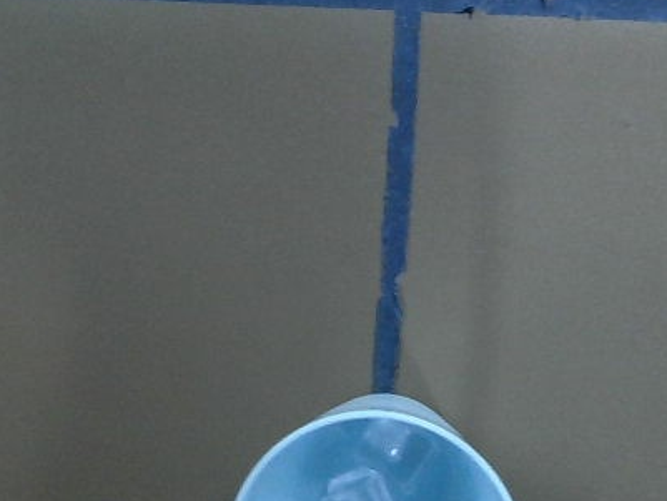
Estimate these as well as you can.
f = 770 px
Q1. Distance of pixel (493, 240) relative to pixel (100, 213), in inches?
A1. Approx. 5.7 inches.

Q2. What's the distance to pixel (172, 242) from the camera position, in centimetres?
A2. Approx. 28.8 centimetres.

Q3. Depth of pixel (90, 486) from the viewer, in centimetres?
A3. Approx. 29.1 centimetres.

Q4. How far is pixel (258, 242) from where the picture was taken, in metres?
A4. Approx. 0.284 metres.

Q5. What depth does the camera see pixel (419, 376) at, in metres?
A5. Approx. 0.278 metres.

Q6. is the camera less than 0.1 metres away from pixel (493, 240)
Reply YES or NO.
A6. NO.

